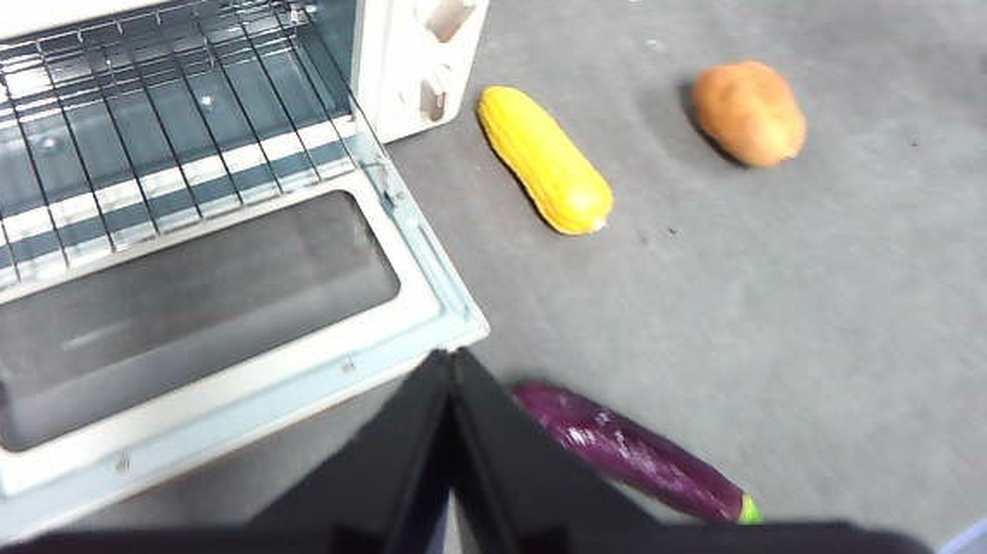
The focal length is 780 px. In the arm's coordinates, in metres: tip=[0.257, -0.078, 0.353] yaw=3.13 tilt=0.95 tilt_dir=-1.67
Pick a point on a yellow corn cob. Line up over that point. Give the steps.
Yellow corn cob: pixel (546, 159)
Going straight down, the gripper lands: below the image
Offset right in the image ≈ 0.104 m
Offset up in the image ≈ 0.286 m
Image right, in the arm's axes = (cos(yaw), sin(yaw)) = (cos(3.13), sin(3.13)) = (-1.000, 0.012)
Image up, in the arm's axes = (-sin(yaw), cos(yaw)) = (-0.012, -1.000)
Move = offset right · image right + offset up · image up = 0.104 · (-1.000, 0.012) + 0.286 · (-0.012, -1.000) = (-0.107, -0.285) m
Target = tip + move = (0.257, -0.078) + (-0.107, -0.285) = (0.150, -0.363) m
Length of the move = √((-0.107)² + (-0.285)²) = 0.304 m
Lined up before the move (within 0.02 m)? 0.304 ≥ 0.02, so no
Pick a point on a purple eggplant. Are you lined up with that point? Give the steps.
Purple eggplant: pixel (626, 448)
Going straight down, the gripper lands: below the image
Offset right in the image ≈ 0.138 m
Offset up in the image ≈ 0.093 m
Image right, in the arm's axes = (cos(yaw), sin(yaw)) = (cos(3.13), sin(3.13)) = (-1.000, 0.012)
Image up, in the arm's axes = (-sin(yaw), cos(yaw)) = (-0.012, -1.000)
Move = offset right · image right + offset up · image up = 0.138 · (-1.000, 0.012) + 0.093 · (-0.012, -1.000) = (-0.139, -0.091) m
Target = tip + move = (0.257, -0.078) + (-0.139, -0.091) = (0.118, -0.169) m
Length of the move = √((-0.139)² + (-0.091)²) = 0.166 m
Lined up (within 0.02 m)? 0.166 ≥ 0.02, so no
